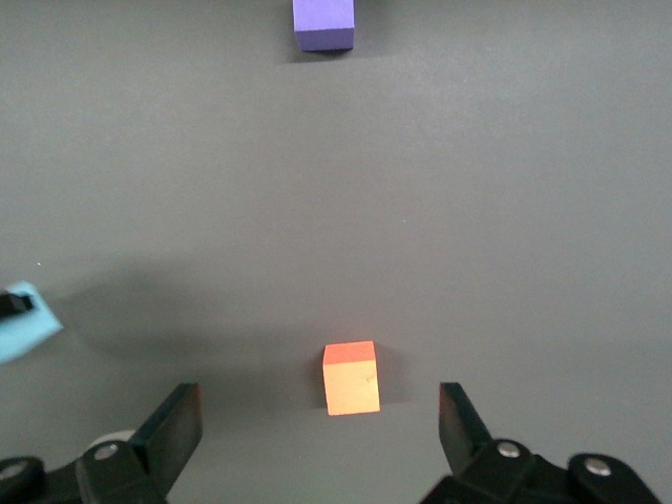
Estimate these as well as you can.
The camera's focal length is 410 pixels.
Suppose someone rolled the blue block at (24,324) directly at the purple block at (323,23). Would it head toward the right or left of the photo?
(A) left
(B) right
(B)
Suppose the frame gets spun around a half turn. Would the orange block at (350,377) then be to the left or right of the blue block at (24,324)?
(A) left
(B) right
(A)
